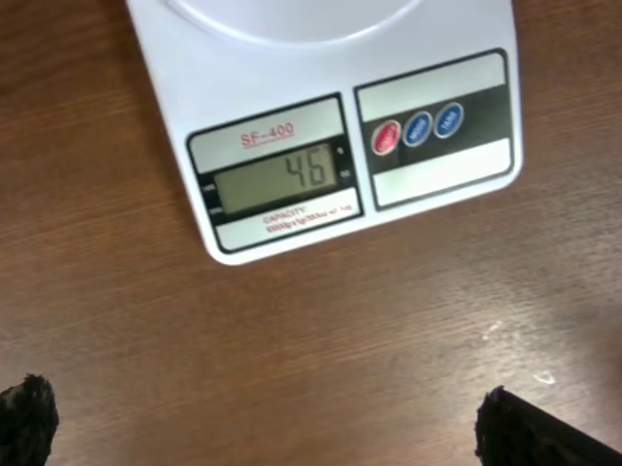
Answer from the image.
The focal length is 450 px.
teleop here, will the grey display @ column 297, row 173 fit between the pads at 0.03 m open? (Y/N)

Y

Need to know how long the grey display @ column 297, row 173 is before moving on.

5.1 cm

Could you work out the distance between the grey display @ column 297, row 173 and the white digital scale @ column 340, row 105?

3.4 cm

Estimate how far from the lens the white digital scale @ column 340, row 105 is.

19.0 cm

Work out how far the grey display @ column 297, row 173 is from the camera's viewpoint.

19.8 cm

